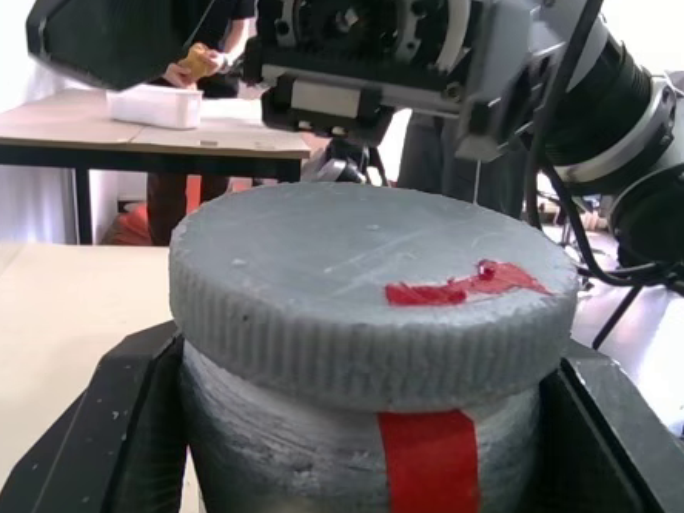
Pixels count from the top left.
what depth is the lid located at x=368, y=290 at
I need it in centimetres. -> 6.6 centimetres
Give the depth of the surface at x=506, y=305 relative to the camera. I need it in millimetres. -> 65 millimetres
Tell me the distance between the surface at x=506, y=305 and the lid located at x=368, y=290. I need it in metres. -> 0.014 metres
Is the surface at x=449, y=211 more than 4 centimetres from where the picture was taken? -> yes
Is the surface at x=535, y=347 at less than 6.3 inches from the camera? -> yes
